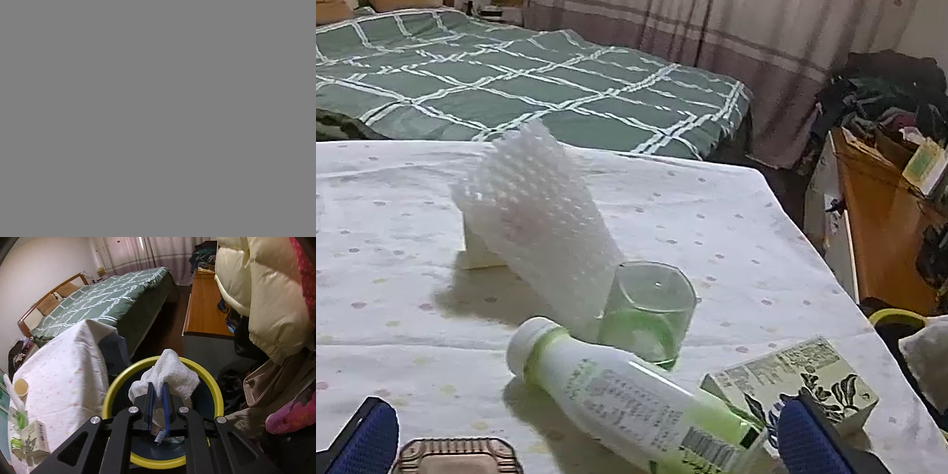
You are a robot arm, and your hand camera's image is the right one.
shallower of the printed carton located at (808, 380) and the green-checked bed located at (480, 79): printed carton
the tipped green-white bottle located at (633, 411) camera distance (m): 0.223
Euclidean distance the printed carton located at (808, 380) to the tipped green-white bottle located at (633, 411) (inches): 5.5
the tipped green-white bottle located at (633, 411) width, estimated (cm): 4.8
